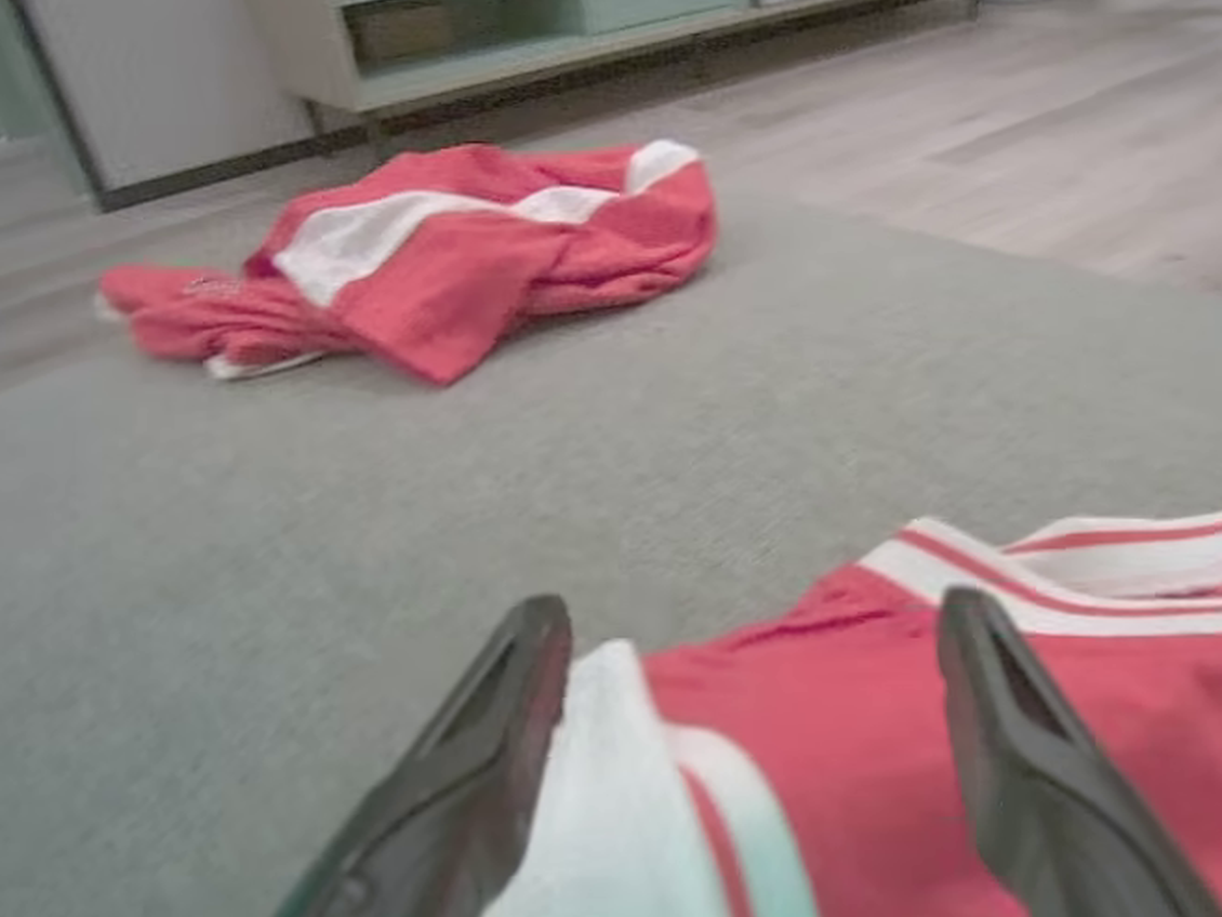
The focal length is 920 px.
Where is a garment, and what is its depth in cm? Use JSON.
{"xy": [478, 239], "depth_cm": 34.6}
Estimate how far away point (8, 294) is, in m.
1.55
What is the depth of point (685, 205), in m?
0.40
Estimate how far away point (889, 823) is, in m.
0.15
